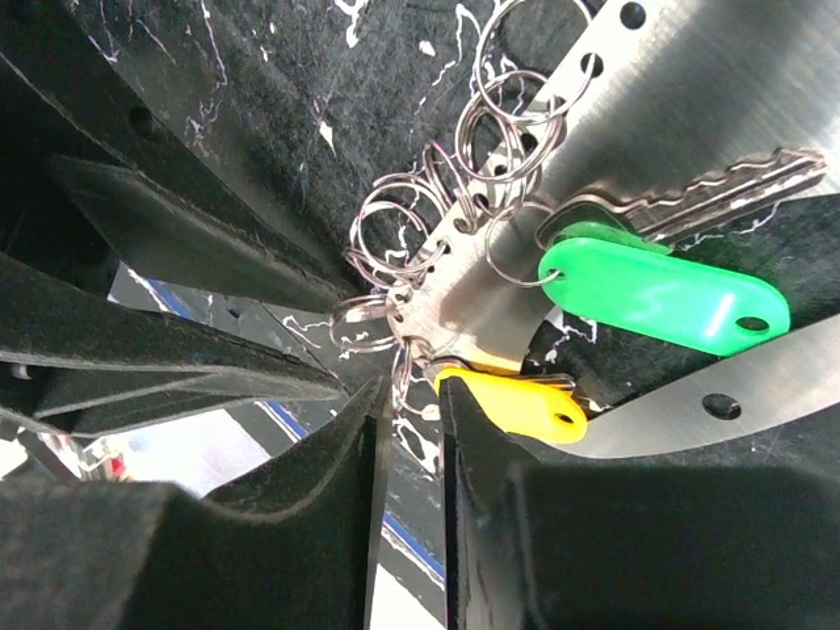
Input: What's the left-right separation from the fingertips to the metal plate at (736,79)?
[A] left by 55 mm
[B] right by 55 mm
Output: [B] right by 55 mm
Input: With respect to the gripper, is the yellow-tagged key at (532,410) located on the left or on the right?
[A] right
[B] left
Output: [A] right
